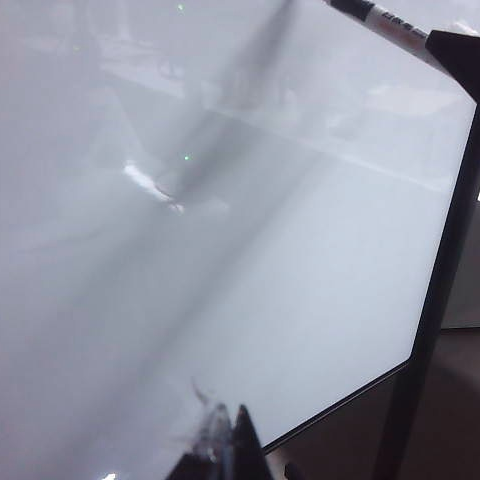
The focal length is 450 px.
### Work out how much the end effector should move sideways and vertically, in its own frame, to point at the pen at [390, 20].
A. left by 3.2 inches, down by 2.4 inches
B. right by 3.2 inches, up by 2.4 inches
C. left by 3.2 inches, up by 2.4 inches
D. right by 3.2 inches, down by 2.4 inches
B

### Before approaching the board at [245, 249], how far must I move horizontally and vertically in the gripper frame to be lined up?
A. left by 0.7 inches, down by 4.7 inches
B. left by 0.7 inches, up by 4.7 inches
A

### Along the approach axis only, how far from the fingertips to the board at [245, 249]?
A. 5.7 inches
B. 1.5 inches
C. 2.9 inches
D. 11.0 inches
D

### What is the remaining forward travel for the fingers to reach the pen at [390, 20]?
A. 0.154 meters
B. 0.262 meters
B

